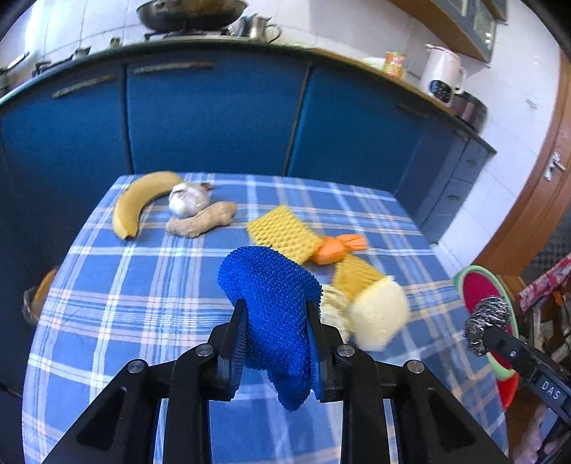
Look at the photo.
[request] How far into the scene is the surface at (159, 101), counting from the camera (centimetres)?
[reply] 35.5 cm
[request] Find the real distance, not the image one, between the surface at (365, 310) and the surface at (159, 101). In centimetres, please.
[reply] 48.4 cm
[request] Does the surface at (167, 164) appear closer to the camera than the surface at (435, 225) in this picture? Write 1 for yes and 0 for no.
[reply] 1
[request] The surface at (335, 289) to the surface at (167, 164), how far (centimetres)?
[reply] 45.1 cm
